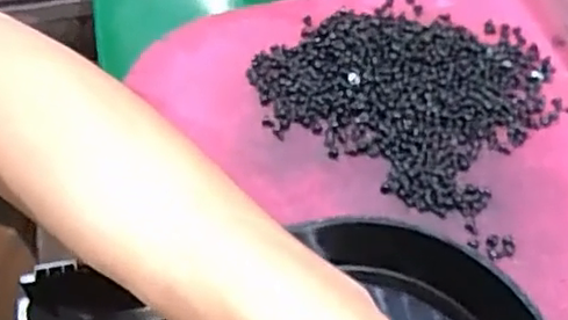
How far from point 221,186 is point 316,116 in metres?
0.118

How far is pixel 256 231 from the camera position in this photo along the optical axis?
0.252m

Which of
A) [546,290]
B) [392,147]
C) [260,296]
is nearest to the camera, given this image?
[260,296]

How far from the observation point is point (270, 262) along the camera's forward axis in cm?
24.4

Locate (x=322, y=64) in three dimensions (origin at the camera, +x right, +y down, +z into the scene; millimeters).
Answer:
(20, -50, 391)

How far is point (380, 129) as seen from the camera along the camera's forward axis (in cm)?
37.1

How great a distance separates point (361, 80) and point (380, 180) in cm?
5.5

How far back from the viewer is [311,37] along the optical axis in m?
0.404

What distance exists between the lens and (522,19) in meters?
0.416

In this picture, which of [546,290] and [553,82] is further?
[553,82]

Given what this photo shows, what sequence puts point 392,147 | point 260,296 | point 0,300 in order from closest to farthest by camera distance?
point 260,296 < point 392,147 < point 0,300

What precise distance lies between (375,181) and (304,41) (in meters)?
0.092

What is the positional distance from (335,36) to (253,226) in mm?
178

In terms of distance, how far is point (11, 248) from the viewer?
942 mm

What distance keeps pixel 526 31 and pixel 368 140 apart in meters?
0.118

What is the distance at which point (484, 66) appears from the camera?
0.391 metres

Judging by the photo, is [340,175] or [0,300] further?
[0,300]

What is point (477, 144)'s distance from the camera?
0.371 m

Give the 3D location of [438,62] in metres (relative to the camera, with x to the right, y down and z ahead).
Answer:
(0.080, -0.051, 0.387)

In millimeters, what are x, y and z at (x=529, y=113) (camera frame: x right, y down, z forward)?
(124, -24, 384)

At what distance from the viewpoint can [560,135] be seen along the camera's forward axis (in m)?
0.378

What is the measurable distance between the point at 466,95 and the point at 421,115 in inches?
1.08

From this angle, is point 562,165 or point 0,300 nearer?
point 562,165
